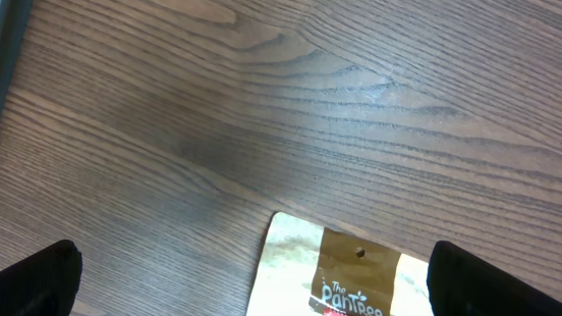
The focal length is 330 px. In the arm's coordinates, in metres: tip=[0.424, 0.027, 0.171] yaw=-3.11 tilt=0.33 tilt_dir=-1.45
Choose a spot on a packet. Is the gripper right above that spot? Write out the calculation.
Packet: at (335, 279)
Spot straight below the gripper: (256, 157)
Error right in the image ≈ 0.065 m
Error up in the image ≈ -0.095 m
Image right, in the arm's axes = (cos(yaw), sin(yaw)) = (cos(-3.11), sin(-3.11)) = (-1.000, -0.032)
Image up, in the arm's axes = (-sin(yaw), cos(yaw)) = (0.032, -1.000)
Move = error right × image right + error up × image up = 0.065 × (-1.000, -0.032) + (-0.095) × (0.032, -1.000) = (-0.068, 0.093) m
Goal = tip + move = (0.424, 0.027) + (-0.068, 0.093) = (0.356, 0.120) m
Distance to move = √((-0.068)² + 0.093²) = 0.115 m
Lined up (within 0.02 m)? 0.115 ≥ 0.02, so no
